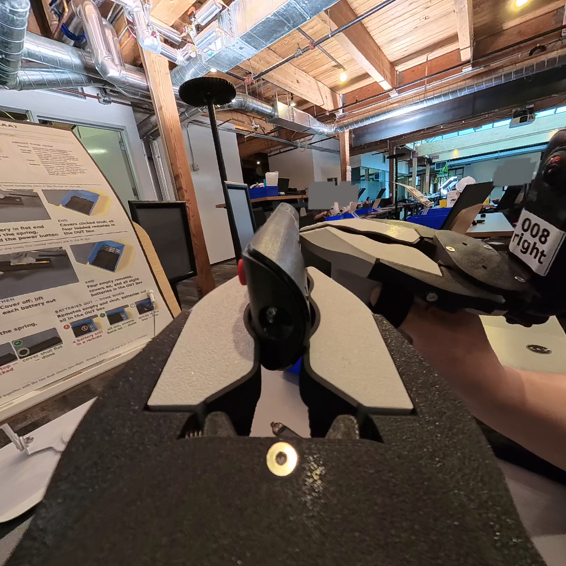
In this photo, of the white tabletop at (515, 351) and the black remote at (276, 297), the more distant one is the white tabletop.
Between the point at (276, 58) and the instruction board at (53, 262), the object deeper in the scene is the point at (276, 58).
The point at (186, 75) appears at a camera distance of 2.96m.
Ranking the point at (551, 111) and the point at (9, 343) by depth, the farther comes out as the point at (551, 111).
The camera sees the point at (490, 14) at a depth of 3.63m.
